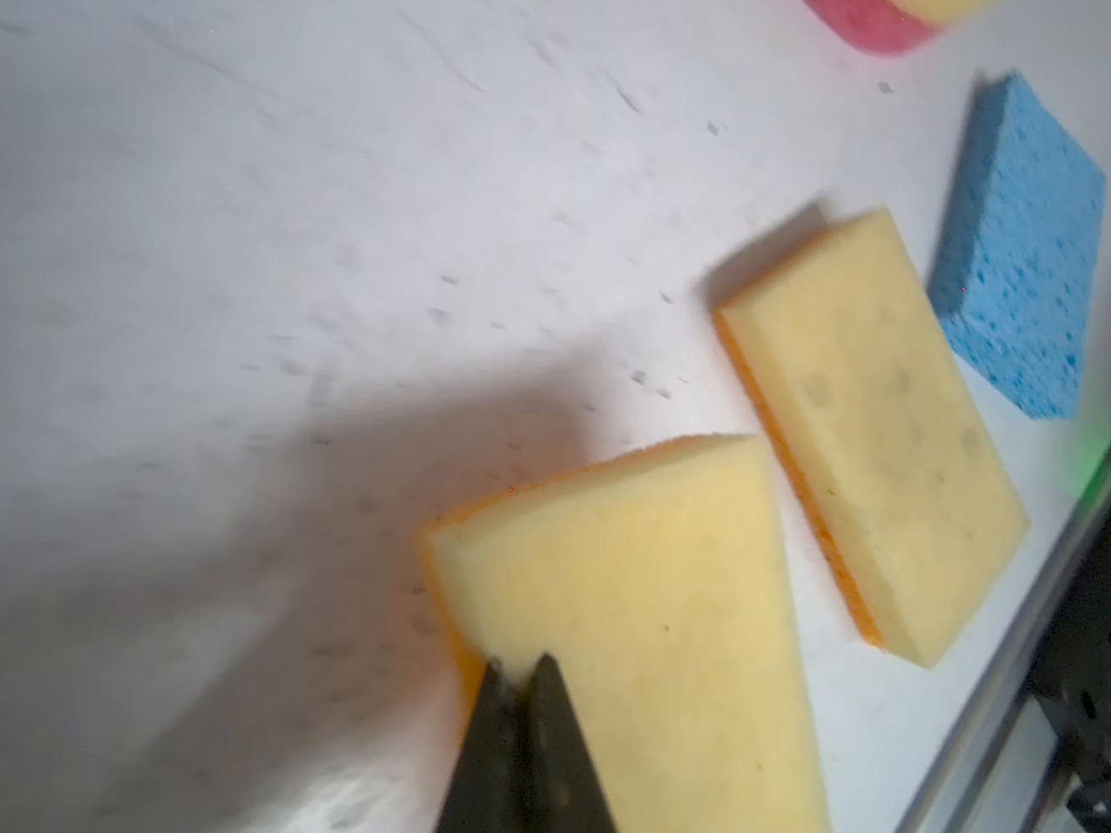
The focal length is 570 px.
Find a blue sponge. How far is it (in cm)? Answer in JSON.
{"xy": [1012, 278], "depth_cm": 22.3}
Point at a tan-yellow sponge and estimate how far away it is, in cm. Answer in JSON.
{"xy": [832, 334], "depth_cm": 16.9}
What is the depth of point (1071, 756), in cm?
21.4
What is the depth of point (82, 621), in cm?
10.9
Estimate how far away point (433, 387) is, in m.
0.14
